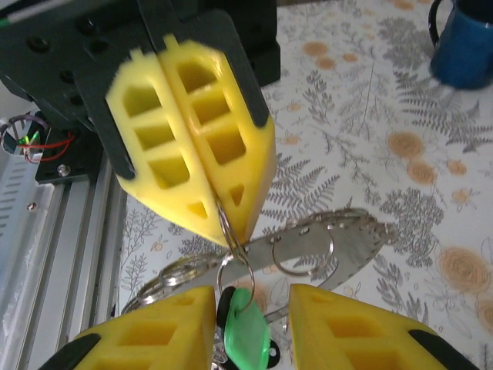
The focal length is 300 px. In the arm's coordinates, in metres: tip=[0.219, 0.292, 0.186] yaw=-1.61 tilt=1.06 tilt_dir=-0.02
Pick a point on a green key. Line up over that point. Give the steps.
Green key: pixel (239, 342)
Where the gripper would land: (254, 311)
Gap right in the picture ~ -0.005 m
Gap up in the picture ~ -0.010 m
Picture right, in the arm's axes = (cos(yaw), sin(yaw)) = (cos(-1.61), sin(-1.61)) = (-0.039, -0.999)
Picture up, in the arm's axes = (-sin(yaw), cos(yaw)) = (0.999, -0.039)
Move = gap right * picture right + gap up * picture up = -0.005 * (-0.039, -0.999) + (-0.010) * (0.999, -0.039) = (-0.010, 0.005) m
New position = tip + move = (0.219, 0.292) + (-0.010, 0.005) = (0.209, 0.297) m
Length of the move = sqrt((-0.010)**2 + 0.005**2) = 0.011 m
Lined up to begin with (within 0.02 m)? 0.011 < 0.02, so yes
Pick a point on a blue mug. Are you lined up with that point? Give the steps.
Blue mug: pixel (461, 65)
Where the gripper would land: (254, 311)
Gap right in the picture ~ 0.258 m
Gap up in the picture ~ 0.303 m
Picture right, in the arm's axes = (cos(yaw), sin(yaw)) = (cos(-1.61), sin(-1.61)) = (-0.039, -0.999)
Picture up, in the arm's axes = (-sin(yaw), cos(yaw)) = (0.999, -0.039)
Move = gap right * picture right + gap up * picture up = 0.258 * (-0.039, -0.999) + 0.303 * (0.999, -0.039) = (0.293, -0.270) m
New position = tip + move = (0.219, 0.292) + (0.293, -0.270) = (0.512, 0.022) m
Length of the move = sqrt(0.293**2 + (-0.270)**2) = 0.398 m
Lined up (within 0.02 m)? 0.398 >= 0.02, so no
